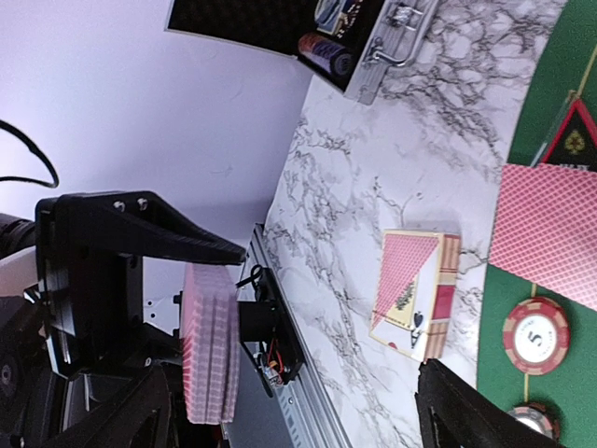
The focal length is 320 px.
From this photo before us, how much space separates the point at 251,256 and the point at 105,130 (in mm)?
371

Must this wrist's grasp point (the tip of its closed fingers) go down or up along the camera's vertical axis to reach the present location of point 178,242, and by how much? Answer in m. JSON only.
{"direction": "up", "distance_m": 0.043}

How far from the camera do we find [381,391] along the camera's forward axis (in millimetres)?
249

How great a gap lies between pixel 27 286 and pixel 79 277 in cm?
4.2

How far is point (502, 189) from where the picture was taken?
16.4 cm

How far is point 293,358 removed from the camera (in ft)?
1.304

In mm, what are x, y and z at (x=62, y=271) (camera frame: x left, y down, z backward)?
(106, 23, -122)

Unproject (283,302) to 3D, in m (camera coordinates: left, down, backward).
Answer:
(0.012, 0.121, -0.472)

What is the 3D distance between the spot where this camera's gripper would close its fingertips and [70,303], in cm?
10.9

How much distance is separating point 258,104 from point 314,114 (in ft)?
0.408

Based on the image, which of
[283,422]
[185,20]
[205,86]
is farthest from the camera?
[205,86]

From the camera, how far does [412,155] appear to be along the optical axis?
0.259 metres

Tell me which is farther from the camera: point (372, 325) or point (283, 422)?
point (283, 422)

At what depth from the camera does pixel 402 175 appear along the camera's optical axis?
269 millimetres

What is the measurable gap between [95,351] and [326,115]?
0.380 metres

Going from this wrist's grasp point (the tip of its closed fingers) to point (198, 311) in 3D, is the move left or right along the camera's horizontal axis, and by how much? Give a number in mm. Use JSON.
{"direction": "left", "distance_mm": 35}

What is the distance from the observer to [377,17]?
0.261 meters

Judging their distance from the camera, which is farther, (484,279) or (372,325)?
(372,325)

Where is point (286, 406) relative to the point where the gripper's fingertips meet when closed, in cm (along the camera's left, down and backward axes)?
(0.7, 21.5, -31.9)

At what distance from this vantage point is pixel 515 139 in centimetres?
16.5

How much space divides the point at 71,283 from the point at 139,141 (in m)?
0.429

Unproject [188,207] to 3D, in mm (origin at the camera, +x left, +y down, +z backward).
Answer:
(192, -26, -585)

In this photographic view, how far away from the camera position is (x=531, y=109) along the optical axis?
153 mm

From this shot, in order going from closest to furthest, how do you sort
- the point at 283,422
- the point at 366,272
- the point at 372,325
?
the point at 372,325
the point at 366,272
the point at 283,422

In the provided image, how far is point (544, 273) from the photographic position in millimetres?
137

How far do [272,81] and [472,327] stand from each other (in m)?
0.473
